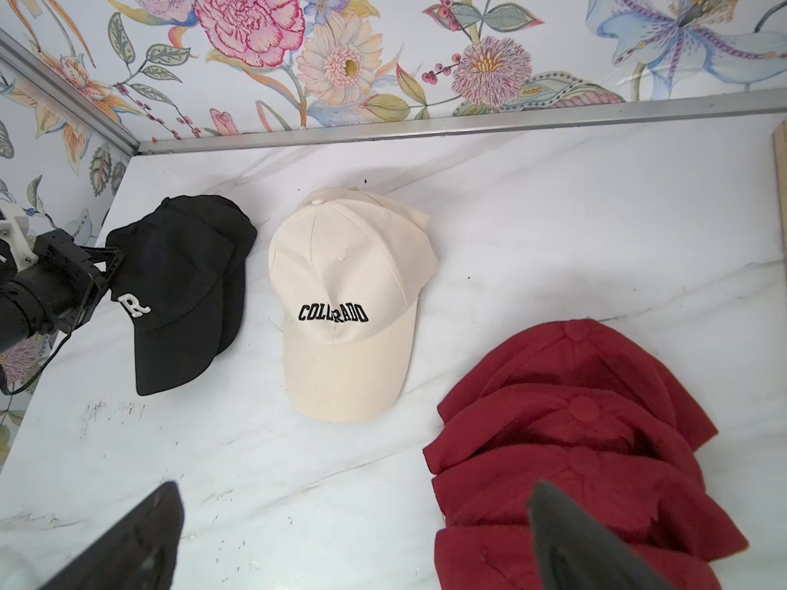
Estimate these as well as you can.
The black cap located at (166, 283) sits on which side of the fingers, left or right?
I'm going with left.
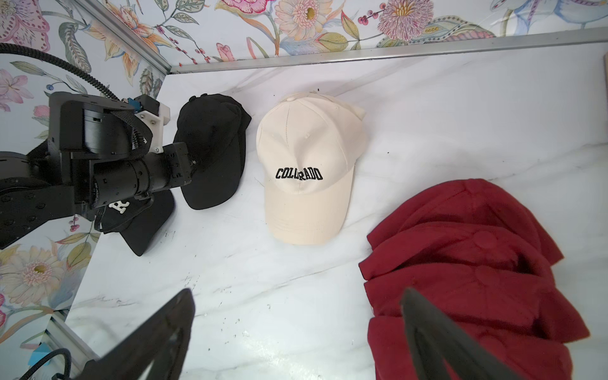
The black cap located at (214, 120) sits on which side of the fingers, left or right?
I'm going with left.
